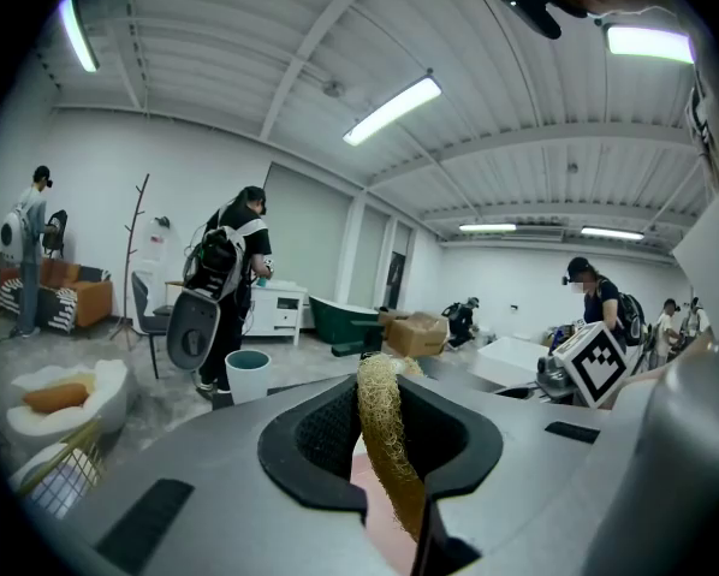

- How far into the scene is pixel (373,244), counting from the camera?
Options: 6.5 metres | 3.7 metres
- 3.7 metres
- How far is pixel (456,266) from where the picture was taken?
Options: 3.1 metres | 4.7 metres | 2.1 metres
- 4.7 metres
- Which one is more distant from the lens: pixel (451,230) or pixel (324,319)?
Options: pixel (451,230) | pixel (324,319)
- pixel (451,230)
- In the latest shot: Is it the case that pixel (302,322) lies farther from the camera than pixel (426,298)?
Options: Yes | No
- No
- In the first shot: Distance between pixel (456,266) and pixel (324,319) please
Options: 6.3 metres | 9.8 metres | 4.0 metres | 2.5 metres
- 4.0 metres
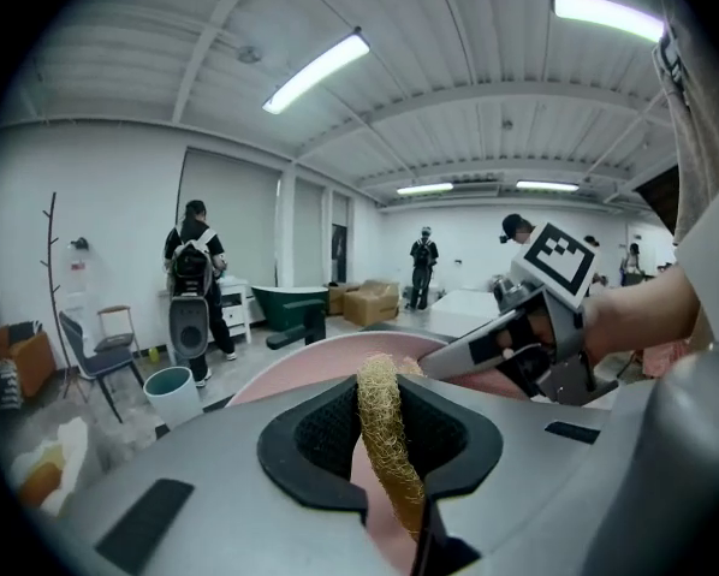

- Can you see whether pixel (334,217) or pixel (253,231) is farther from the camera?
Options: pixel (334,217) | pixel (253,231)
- pixel (334,217)
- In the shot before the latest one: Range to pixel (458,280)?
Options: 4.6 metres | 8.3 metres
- 4.6 metres
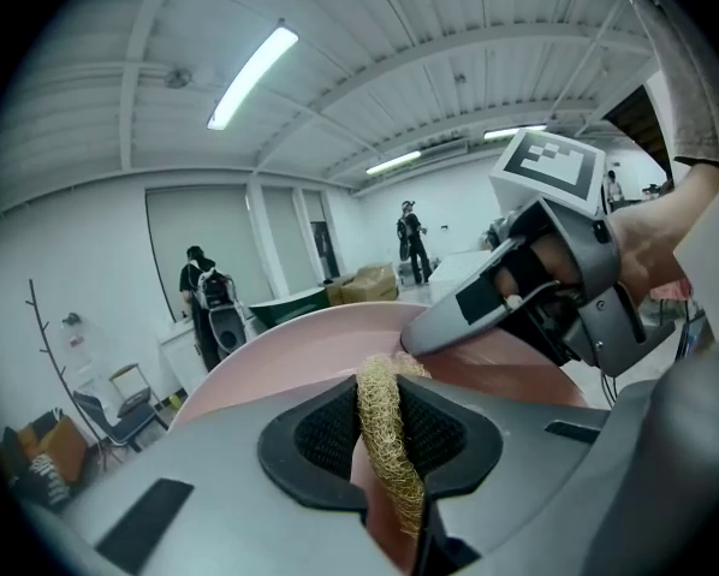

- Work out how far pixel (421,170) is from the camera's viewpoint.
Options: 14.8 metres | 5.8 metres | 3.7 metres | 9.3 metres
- 3.7 metres
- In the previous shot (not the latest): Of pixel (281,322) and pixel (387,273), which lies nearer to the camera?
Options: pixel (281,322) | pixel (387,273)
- pixel (281,322)
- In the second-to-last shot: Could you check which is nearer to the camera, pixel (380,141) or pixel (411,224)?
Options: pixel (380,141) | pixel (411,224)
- pixel (380,141)
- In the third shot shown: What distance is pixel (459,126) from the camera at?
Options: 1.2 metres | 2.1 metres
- 2.1 metres
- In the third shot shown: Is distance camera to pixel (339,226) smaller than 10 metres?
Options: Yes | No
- Yes
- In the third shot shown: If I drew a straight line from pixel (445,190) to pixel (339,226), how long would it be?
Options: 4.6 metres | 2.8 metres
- 2.8 metres
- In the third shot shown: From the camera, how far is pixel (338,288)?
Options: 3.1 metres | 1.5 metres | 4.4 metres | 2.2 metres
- 3.1 metres
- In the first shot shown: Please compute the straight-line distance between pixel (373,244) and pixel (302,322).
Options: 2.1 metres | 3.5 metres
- 2.1 metres
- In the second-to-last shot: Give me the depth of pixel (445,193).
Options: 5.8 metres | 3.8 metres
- 3.8 metres
